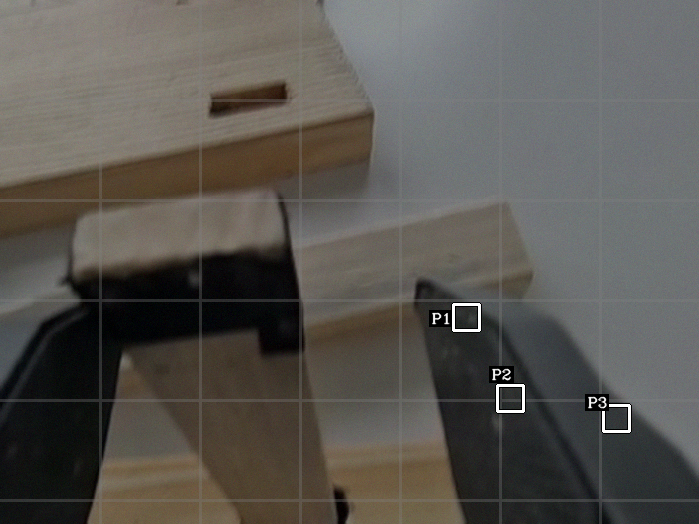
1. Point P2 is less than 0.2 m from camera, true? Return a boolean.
True
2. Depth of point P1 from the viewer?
0.084 m
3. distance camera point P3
0.064 m
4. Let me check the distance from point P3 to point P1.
0.025 m
